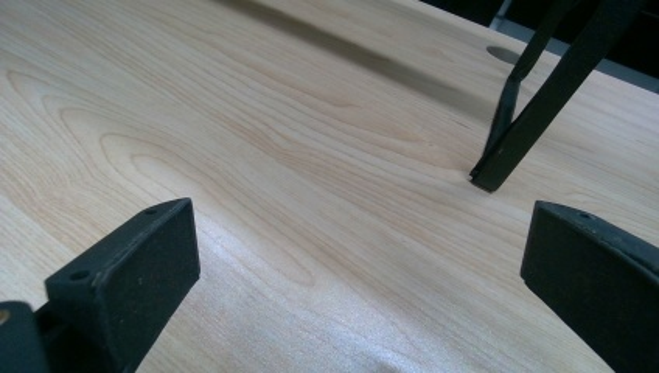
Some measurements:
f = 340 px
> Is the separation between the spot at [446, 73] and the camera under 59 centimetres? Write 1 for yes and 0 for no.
1
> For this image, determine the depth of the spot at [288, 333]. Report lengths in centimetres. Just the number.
11.6
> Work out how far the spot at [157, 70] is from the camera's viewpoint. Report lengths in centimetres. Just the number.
21.2
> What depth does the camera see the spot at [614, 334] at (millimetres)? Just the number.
67
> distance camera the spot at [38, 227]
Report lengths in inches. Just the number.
4.9
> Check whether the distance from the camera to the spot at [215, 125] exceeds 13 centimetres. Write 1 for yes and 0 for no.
1
